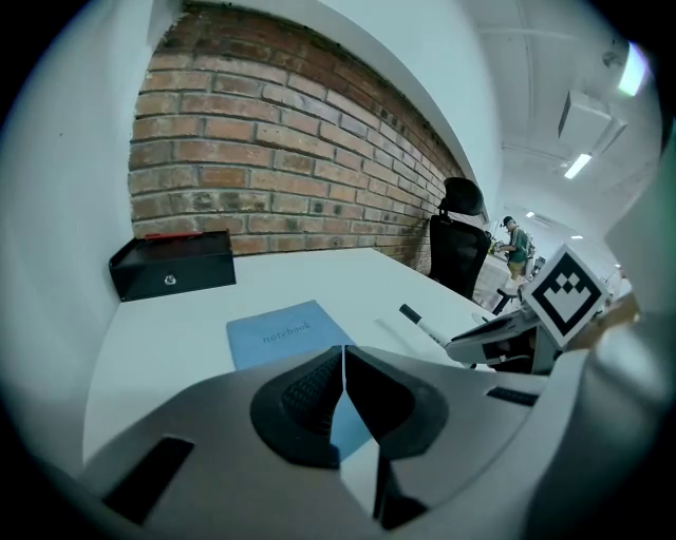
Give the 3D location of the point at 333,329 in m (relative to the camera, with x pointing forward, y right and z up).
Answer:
(0.233, -0.010, -0.091)

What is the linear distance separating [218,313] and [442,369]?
0.290 meters

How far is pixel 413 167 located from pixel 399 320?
0.772 meters

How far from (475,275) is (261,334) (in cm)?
92.0

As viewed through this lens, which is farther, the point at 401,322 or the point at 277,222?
the point at 277,222

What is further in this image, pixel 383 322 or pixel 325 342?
pixel 383 322

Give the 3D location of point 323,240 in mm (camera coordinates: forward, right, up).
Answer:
(560, -58, 101)

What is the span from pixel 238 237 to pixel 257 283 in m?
0.163

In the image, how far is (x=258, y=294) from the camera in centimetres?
28.2

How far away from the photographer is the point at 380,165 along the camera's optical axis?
0.562 m

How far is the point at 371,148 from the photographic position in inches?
19.75

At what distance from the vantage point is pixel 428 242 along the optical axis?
115.0cm

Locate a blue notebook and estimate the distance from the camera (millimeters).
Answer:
(283, 332), 208 millimeters

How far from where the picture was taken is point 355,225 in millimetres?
619

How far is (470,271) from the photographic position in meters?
0.676

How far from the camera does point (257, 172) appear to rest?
0.338 m

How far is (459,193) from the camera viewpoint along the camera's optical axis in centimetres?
65.6

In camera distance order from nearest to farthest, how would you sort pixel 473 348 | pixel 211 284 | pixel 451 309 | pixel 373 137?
pixel 473 348
pixel 211 284
pixel 451 309
pixel 373 137
